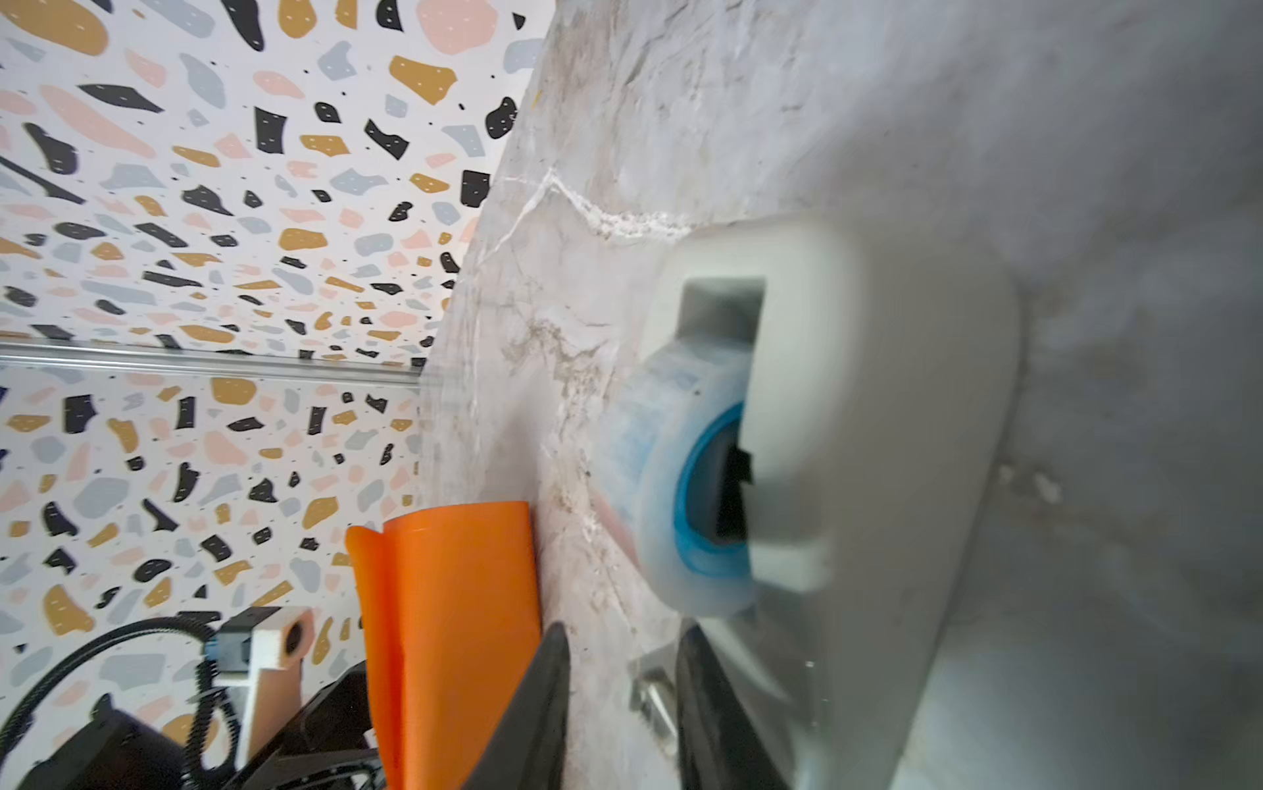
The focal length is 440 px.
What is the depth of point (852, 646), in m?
0.078
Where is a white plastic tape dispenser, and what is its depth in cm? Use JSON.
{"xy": [804, 421], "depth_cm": 6.6}
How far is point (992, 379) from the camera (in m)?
0.079
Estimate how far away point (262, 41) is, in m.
0.359
